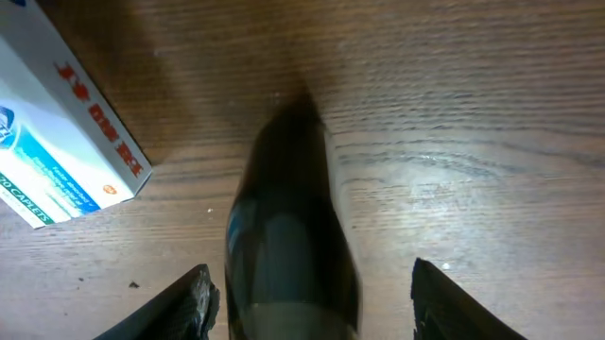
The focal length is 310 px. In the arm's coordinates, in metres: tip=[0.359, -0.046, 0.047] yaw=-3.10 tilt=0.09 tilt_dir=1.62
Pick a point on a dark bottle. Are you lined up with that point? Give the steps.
Dark bottle: pixel (290, 273)
Spot straight below the gripper: (300, 184)
Gap right in the picture ≈ -0.002 m
Gap up in the picture ≈ 0.023 m (as if seen from straight overhead; perspective puts the point's pixel below the landing spot)
Picture right, in the arm's axes = (cos(yaw), sin(yaw)) = (cos(-3.10), sin(-3.10)) = (-0.999, -0.042)
Picture up, in the arm's axes = (-sin(yaw), cos(yaw)) = (0.042, -0.999)
Move = gap right × picture right + gap up × picture up = -0.002 × (-0.999, -0.042) + 0.023 × (0.042, -0.999) = (0.003, -0.023) m
Goal = tip + move = (0.359, -0.046) + (0.003, -0.023) = (0.362, -0.069) m
Length of the move = √(0.003² + (-0.023)²) = 0.023 m
Lined up (within 0.02 m)? 0.023 ≥ 0.02, so no
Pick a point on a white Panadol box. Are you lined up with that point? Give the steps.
White Panadol box: pixel (77, 168)
Spot straight below the gripper: (300, 184)
Gap right in the picture ≈ -0.081 m
Gap up in the picture ≈ 0.023 m
Picture right, in the arm's axes = (cos(yaw), sin(yaw)) = (cos(-3.10), sin(-3.10)) = (-0.999, -0.042)
Picture up, in the arm's axes = (-sin(yaw), cos(yaw)) = (0.042, -0.999)
Move = gap right × picture right + gap up × picture up = -0.081 × (-0.999, -0.042) + 0.023 × (0.042, -0.999) = (0.082, -0.020) m
Goal = tip + move = (0.359, -0.046) + (0.082, -0.020) = (0.441, -0.066) m
Length of the move = √(0.082² + (-0.020)²) = 0.084 m
Lined up (within 0.02 m)? 0.084 ≥ 0.02, so no
